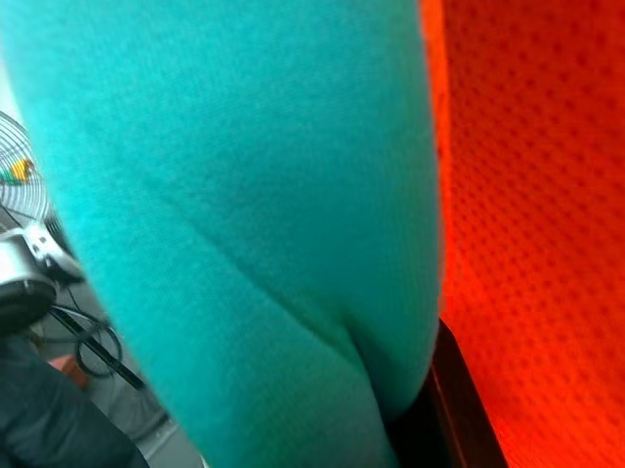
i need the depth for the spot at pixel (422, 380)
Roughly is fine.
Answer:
The z-distance from the camera to the spot at pixel (422, 380) is 6 cm.
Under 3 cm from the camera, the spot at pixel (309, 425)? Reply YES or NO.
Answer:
NO.
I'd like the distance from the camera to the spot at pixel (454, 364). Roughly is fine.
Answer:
The estimated depth of the spot at pixel (454, 364) from the camera is 7 cm.
